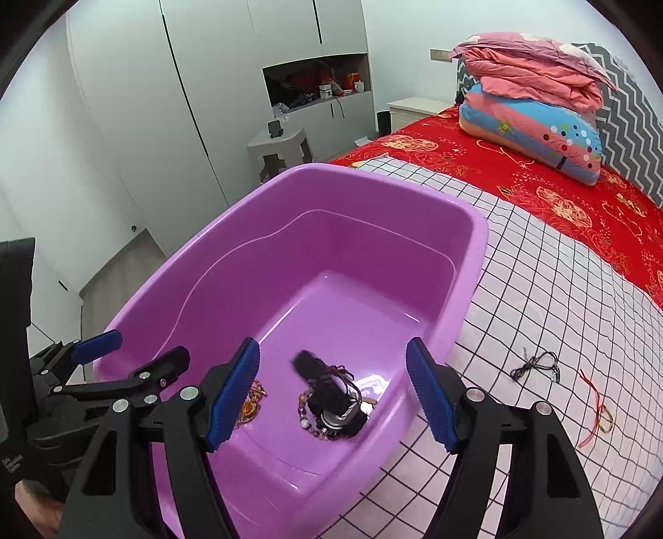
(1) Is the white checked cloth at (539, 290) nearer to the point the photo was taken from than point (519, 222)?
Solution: Yes.
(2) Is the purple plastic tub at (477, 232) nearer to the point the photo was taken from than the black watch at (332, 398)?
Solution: Yes.
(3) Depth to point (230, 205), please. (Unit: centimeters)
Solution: 152.6 centimeters.
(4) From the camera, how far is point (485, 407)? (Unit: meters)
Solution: 0.068 meters.
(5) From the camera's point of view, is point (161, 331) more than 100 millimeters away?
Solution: Yes.
